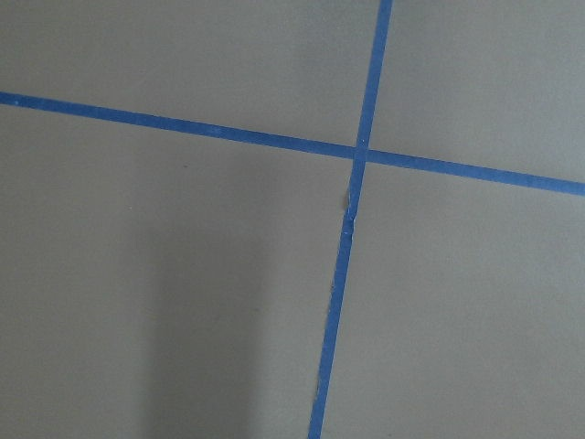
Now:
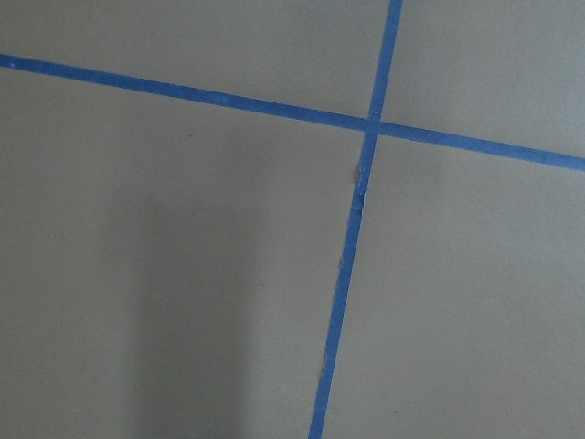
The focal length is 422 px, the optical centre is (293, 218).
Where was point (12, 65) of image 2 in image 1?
[16, 102]
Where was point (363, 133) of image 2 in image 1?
[351, 160]
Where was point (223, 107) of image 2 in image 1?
[216, 138]
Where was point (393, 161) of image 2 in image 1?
[381, 187]
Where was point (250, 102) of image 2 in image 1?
[242, 133]
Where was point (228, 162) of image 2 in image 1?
[221, 191]
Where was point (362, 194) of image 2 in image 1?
[352, 219]
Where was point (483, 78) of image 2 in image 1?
[468, 105]
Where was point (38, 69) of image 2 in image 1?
[41, 105]
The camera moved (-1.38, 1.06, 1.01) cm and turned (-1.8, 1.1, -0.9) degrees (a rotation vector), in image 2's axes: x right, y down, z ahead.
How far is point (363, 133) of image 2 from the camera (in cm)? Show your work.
Same point in image 1: (351, 160)
Lens distortion: small
With the camera's turn undone = (351, 160) rotated by (1.8, -1.1, 0.9) degrees = (344, 147)
Disparity in x = 344 - 363 = -19 px
Pixels from centre = 344 - 293 = 51 px
Depth = (focal length * move right - pixels from centre * move ahead) / disparity = (422 * (-1.38) - 51 * 1.01) / (-19) = (-582.36 - 51.51) / (-19) = -633.87 / (-19) = 33.4 cm
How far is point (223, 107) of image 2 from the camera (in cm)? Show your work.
Same point in image 1: (216, 138)
Lens distortion: small
With the camera's turn undone = (216, 138) rotated by (1.8, -1.1, 0.9) degrees = (208, 123)
Disparity in y = 123 - 107 = 16 px
Pixels from centre = 123 - 218 = -95 px
Depth = (focal length * move down - pixels from centre * move ahead) / disparity = (422 * 1.06 - (-95) * 1.01) / 16 = (447.32 - (-95.95)) / 16 = 543.27 / 16 = 34.0 cm
